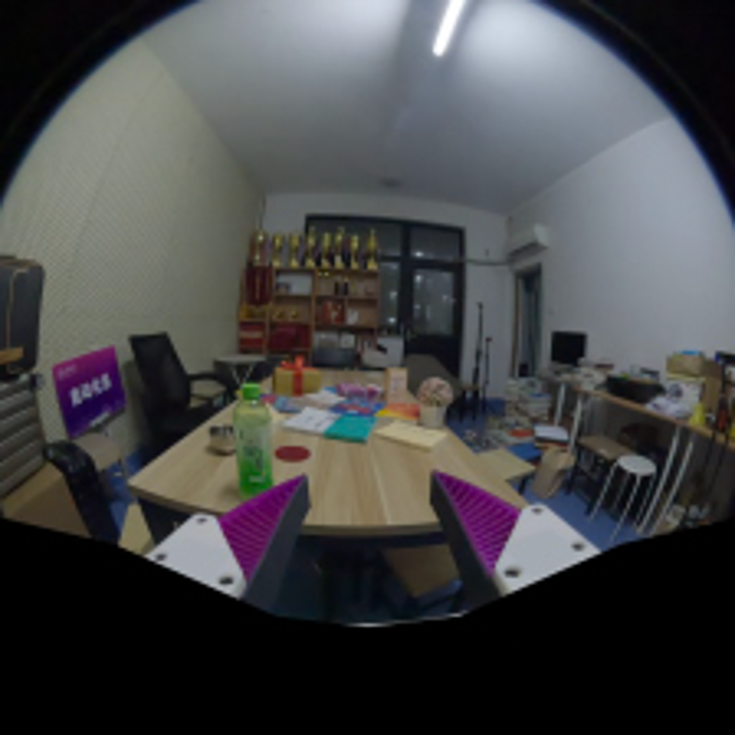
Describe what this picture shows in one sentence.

A two-jawed gripper faces a table holding a green bottle, papers and other items in a cluttered room with a shelf of trophies at the back.

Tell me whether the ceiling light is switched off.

No, the ceiling light is on.

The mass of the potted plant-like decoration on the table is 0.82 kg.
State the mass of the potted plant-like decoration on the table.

0.82 kg

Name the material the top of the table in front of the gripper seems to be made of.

Light-coloured wood

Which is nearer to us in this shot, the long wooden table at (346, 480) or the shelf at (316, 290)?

The closer one is the long wooden table.

